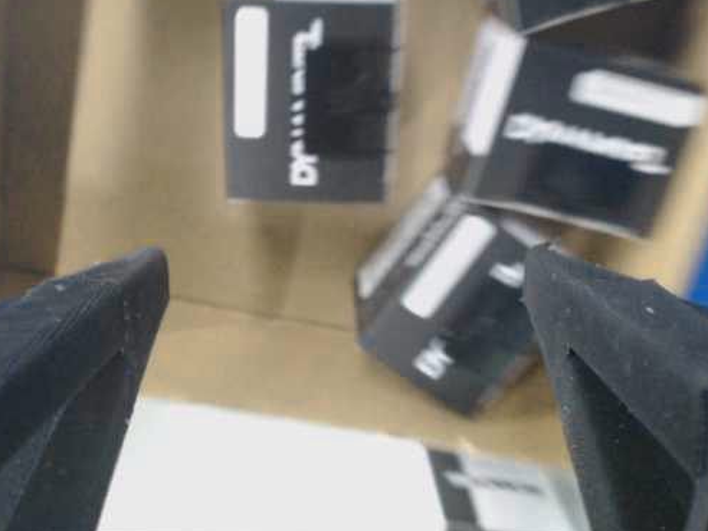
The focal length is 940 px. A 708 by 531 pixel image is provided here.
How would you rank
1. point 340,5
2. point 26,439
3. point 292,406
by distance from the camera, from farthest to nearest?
point 292,406 → point 340,5 → point 26,439

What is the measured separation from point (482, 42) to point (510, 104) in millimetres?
40

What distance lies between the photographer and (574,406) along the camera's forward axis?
0.142m

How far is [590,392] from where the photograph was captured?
0.449 ft

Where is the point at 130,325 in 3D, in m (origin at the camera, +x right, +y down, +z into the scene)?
(-0.032, 0.009, 0.133)

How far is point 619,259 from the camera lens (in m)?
0.306

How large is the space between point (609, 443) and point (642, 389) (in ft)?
0.058

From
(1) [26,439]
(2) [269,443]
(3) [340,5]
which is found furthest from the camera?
(2) [269,443]

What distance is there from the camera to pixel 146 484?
0.367 m

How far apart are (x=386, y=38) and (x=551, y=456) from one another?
14.0cm

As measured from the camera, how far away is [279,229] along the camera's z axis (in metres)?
0.329

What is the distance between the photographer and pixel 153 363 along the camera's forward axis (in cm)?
29.7

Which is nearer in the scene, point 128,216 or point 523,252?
point 523,252

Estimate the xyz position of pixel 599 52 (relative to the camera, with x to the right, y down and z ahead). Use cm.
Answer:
(6.8, -5.9, 26.2)

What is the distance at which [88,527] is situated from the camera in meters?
0.123

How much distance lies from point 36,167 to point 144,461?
0.400 feet

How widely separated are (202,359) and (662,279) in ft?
0.477

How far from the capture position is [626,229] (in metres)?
0.281

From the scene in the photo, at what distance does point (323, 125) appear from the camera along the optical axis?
26.4 cm

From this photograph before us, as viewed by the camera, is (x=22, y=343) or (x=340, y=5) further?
(x=340, y=5)

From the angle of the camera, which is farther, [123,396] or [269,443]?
[269,443]

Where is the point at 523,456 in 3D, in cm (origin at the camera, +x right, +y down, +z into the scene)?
(5.3, 6.0, 29.4)

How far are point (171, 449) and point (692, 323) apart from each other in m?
0.278
